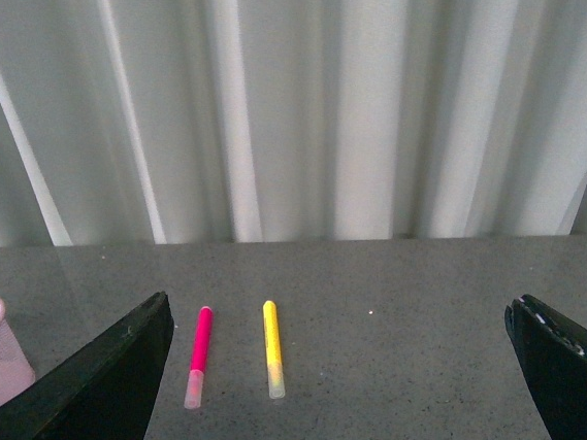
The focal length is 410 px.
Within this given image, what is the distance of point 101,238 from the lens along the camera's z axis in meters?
0.695

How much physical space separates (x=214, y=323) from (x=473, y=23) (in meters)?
0.490

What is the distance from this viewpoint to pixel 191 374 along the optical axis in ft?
1.423

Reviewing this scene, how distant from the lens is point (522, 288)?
548mm

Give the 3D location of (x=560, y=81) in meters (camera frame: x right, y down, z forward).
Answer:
(0.370, -0.192, 0.555)

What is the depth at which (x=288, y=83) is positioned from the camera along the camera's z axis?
0.546 meters

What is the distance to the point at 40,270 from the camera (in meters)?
0.612

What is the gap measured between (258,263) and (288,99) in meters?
0.240

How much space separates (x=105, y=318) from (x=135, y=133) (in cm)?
24.5

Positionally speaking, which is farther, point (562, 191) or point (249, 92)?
point (562, 191)

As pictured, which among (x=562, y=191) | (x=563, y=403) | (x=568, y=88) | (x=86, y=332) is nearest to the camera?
(x=563, y=403)

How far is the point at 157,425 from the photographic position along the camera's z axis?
0.389 metres

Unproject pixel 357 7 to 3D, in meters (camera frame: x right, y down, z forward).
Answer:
(0.077, -0.256, 0.488)

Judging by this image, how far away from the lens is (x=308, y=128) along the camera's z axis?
1.969 feet

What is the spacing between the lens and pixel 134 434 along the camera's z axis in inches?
3.35

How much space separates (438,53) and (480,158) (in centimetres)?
16.0

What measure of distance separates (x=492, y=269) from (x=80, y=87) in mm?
637

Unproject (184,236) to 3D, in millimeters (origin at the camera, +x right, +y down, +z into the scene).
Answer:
(-179, 27, 676)

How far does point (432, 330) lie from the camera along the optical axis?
484mm

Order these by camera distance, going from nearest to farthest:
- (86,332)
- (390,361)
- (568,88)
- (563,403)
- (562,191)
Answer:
(563,403) → (390,361) → (86,332) → (568,88) → (562,191)

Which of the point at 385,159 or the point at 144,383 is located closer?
the point at 144,383

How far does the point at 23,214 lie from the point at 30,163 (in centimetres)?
15.5

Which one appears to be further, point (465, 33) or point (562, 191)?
point (562, 191)
